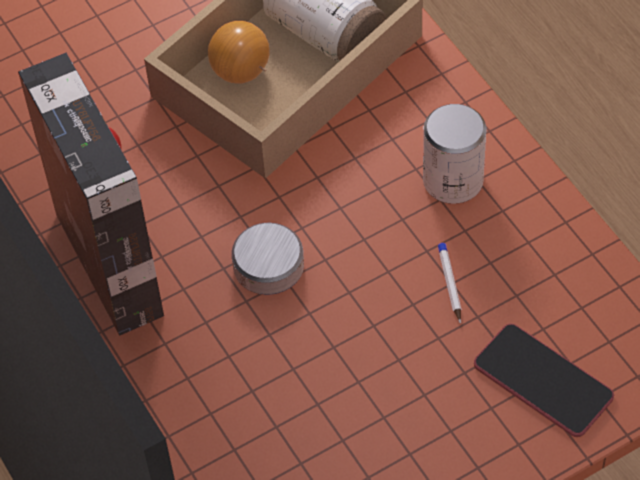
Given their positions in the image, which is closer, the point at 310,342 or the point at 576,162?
the point at 310,342

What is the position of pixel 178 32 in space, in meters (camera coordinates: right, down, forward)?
(-0.177, -0.260, 2.361)

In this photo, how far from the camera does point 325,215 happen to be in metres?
2.288

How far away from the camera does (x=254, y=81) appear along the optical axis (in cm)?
240.5

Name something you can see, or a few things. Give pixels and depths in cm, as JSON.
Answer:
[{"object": "jar", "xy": [327, 22], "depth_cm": 235.5}, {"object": "can", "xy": [267, 258], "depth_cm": 221.4}]

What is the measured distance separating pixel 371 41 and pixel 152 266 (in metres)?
0.433

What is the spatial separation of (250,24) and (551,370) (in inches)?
23.26

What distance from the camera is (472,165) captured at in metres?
2.231

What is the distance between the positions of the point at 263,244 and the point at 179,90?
9.48 inches

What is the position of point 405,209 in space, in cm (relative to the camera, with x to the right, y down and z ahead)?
(10.4, -3.7, 228.9)

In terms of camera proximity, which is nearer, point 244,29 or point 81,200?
point 81,200

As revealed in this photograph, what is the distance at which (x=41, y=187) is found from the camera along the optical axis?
2.327 m

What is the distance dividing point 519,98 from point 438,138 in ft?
3.892

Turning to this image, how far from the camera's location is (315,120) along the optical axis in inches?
92.08

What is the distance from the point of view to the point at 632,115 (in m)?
3.337

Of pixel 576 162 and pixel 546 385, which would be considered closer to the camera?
pixel 546 385

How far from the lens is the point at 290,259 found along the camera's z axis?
2.212 meters

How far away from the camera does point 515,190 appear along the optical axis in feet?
7.541
